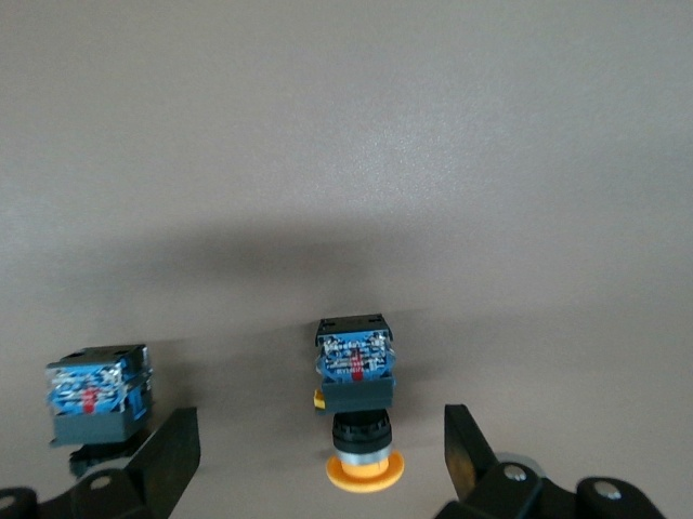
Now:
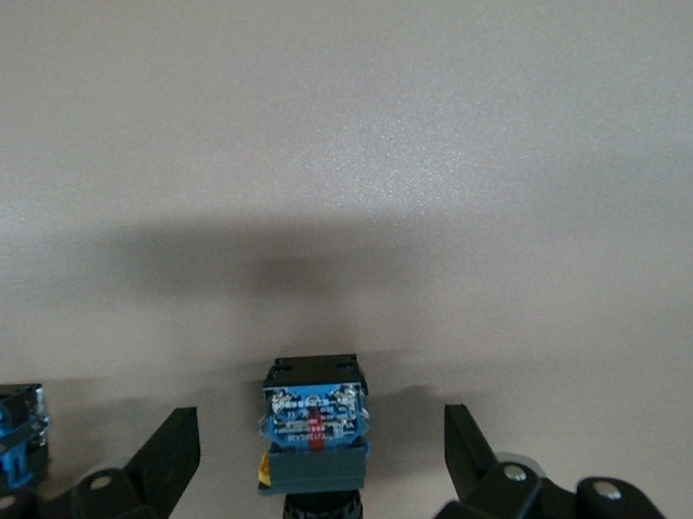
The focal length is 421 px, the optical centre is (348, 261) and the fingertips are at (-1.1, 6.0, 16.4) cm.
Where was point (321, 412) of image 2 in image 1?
[360, 352]
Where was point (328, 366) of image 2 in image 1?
[362, 321]
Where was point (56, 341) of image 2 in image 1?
[155, 311]
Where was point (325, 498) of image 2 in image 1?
[364, 415]
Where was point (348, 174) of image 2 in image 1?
[371, 177]
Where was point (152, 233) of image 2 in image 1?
[225, 228]
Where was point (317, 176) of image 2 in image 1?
[348, 180]
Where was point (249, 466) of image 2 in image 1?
[308, 393]
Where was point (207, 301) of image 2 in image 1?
[268, 276]
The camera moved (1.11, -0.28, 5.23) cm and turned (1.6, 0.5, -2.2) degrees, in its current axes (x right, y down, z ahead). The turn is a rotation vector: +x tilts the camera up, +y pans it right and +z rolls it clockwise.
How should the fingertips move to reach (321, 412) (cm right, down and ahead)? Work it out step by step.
Match in image 1: (360, 352)
Lens distortion: small
Corrected for the turn = (360, 352) rotated by (-1.6, -0.5, 2.2) degrees = (353, 365)
Shift in y = 365 - 412 = -47 px
Pixels from centre = 365 - 261 = 104 px
Depth = (focal length · move down - pixels from centre · move ahead) / shift = (421 · (-0.28) - 104 · 5.23) / (-47) = (-117.88 - 543.92) / (-47) = -661.8 / (-47) = 14.1 cm
Right of the camera = (x - centre x) · depth / focal length = (321 - 348) · 14.1 / 421 = -0.9 cm
Down from the camera = (y - centre y) · depth / focal length = (412 - 261) · 14.1 / 421 = 5.1 cm
Offset = (right, down, depth) - fingertips = (-0.9, 5.1, 14.1) - (-1.1, 6.0, 16.4) = (0.2, -0.9, -2.3) cm
Between the fingers? maybe
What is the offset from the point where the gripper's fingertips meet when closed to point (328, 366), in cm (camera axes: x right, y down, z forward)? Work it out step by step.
Match in image 1: (362, 321)
Lens distortion: small
Corrected for the turn = (362, 321) rotated by (-1.6, -0.5, 2.2) degrees = (356, 333)
Shift in y = 333 - 366 = -33 px
Pixels from centre = 333 - 261 = 72 px
Depth = (focal length · move down - pixels from centre · move ahead) / shift = (421 · (-0.28) - 72 · 5.23) / (-33) = (-117.88 - 376.56) / (-33) = -494.44 / (-33) = 15.0 cm
Right of the camera = (x - centre x) · depth / focal length = (328 - 348) · 15.0 / 421 = -0.7 cm
Down from the camera = (y - centre y) · depth / focal length = (366 - 261) · 15.0 / 421 = 3.7 cm
Offset = (right, down, depth) - fingertips = (-0.7, 3.7, 15.0) - (-1.1, 6.0, 16.4) = (0.4, -2.3, -1.4) cm
Between the fingers? no
